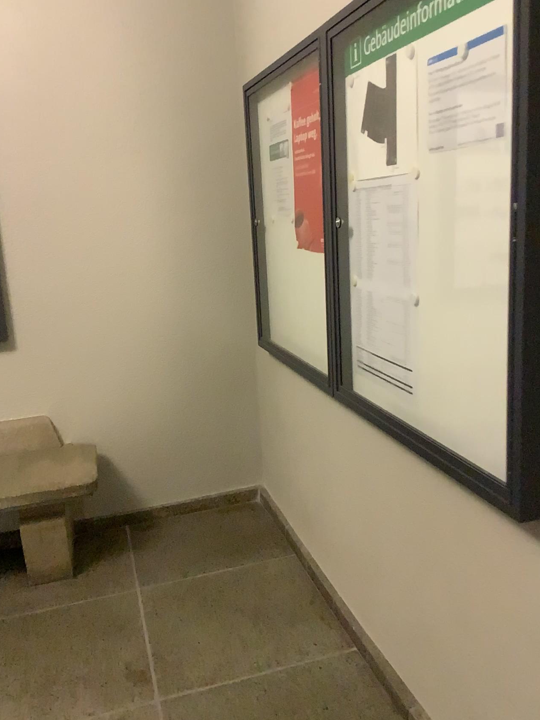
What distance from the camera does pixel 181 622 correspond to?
99.8 inches

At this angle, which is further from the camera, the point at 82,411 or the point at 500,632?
the point at 82,411

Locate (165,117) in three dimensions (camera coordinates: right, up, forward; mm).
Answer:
(-476, 1099, 3054)

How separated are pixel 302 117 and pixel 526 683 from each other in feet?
5.85

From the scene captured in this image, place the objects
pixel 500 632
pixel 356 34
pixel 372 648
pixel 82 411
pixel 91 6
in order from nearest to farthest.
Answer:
pixel 500 632 < pixel 356 34 < pixel 372 648 < pixel 91 6 < pixel 82 411

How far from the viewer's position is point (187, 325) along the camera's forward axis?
10.8 feet

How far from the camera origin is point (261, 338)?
3170 millimetres

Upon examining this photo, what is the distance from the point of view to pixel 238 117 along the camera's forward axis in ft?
10.1

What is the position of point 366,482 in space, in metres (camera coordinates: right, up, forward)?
(0.31, -0.39, 2.16)

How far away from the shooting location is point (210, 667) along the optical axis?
228 cm

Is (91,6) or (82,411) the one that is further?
(82,411)

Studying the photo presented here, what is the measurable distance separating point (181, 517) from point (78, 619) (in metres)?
0.85

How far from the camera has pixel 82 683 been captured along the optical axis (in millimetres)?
2254

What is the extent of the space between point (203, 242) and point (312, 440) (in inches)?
45.1

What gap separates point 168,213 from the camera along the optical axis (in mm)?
3145

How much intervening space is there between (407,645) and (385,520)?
0.35 meters

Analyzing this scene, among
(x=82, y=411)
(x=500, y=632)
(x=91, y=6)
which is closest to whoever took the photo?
(x=500, y=632)

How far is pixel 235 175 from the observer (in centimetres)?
317

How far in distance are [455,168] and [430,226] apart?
0.56 feet

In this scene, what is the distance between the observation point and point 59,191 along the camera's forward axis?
3.00m

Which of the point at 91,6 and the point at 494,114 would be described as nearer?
the point at 494,114

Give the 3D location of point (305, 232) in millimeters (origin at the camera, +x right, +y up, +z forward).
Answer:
(127, 453, 2399)

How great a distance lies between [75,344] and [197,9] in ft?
5.29
